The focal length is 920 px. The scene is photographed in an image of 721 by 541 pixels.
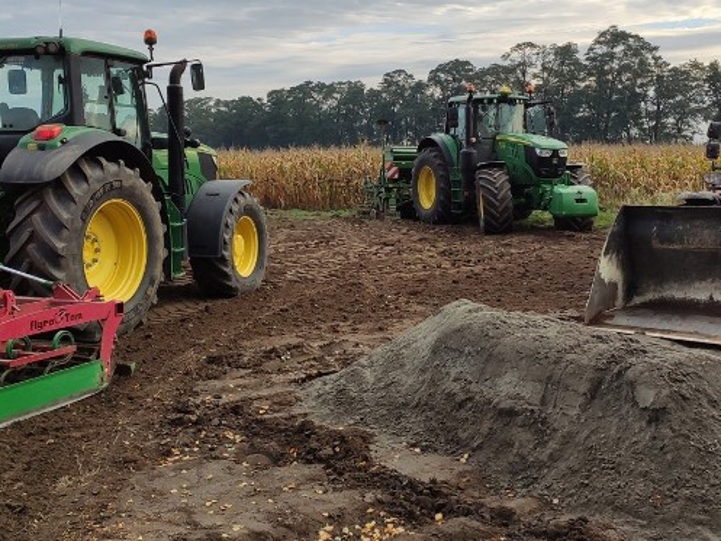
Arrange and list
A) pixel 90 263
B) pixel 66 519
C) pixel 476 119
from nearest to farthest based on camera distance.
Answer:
pixel 66 519 < pixel 90 263 < pixel 476 119

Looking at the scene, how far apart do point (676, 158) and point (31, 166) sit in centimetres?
1705

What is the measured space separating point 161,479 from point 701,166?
59.0ft

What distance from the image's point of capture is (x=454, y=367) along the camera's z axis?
192 inches

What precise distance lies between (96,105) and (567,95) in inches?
1786

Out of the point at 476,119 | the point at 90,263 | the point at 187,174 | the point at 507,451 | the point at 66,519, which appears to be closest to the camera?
the point at 66,519

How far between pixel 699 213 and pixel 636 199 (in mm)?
12380

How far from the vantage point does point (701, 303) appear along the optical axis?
707 centimetres

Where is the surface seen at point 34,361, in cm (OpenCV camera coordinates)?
(-169, 47, 473)

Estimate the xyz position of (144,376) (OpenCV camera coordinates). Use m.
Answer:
(-1.32, 0.64, 5.59)

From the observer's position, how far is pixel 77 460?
4.12 meters

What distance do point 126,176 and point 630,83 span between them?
46246mm

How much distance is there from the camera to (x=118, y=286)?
21.3 feet

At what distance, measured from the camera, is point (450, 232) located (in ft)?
45.6

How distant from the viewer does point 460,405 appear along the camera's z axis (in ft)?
15.2

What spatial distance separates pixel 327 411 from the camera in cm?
497

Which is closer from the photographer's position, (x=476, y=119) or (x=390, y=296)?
(x=390, y=296)

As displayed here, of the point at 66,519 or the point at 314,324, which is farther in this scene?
the point at 314,324

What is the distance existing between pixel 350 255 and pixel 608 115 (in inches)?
1587

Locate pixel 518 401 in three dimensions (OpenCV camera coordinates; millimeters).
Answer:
(748, 615, 4445)

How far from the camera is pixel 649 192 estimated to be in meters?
19.2

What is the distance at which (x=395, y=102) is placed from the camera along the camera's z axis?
2018 inches

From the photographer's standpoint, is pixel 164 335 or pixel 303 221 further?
pixel 303 221
